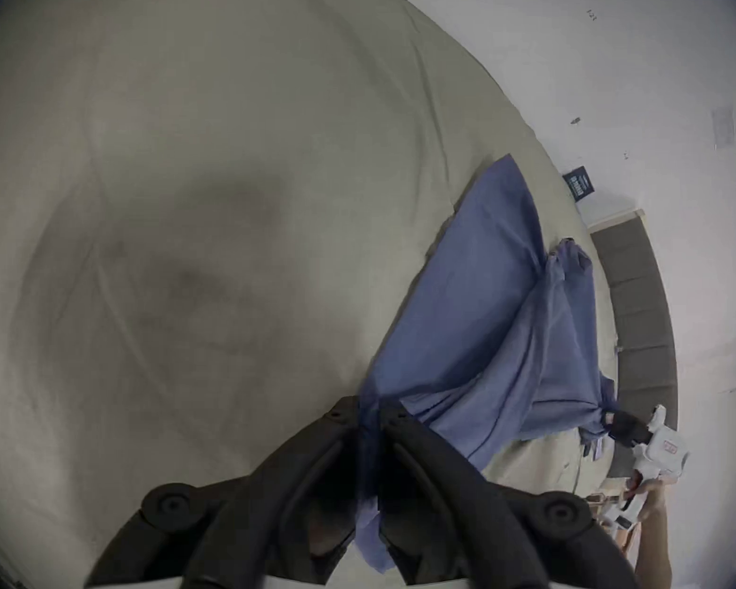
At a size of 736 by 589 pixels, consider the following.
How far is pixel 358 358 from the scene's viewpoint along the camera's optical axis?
0.121 meters

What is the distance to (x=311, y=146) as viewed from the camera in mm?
123

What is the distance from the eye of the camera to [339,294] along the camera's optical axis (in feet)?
0.397

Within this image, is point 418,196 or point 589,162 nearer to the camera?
point 418,196

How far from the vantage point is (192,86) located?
0.087 m

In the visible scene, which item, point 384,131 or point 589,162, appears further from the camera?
point 589,162

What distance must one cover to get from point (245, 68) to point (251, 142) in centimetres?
6.1

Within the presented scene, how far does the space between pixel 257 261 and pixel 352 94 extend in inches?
5.55

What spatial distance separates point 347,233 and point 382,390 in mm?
78

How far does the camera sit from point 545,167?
0.583 meters

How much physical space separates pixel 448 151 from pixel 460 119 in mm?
95

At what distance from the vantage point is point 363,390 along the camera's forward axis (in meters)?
0.119

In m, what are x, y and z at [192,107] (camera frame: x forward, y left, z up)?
(0.087, 0.083, 0.087)

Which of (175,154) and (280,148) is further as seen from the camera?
(280,148)

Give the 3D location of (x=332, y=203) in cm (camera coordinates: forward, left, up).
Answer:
(12.6, 1.7, 4.5)

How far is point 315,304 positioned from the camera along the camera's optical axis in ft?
0.371

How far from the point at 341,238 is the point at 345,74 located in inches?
5.43

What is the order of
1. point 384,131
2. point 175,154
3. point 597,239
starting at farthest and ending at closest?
point 597,239 → point 384,131 → point 175,154

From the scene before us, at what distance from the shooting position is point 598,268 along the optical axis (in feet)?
2.683

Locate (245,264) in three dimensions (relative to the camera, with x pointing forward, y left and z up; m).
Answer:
(0.096, 0.048, 0.011)

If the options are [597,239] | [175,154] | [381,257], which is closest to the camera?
[175,154]

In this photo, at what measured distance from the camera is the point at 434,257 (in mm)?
161

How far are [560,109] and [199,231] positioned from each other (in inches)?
45.18
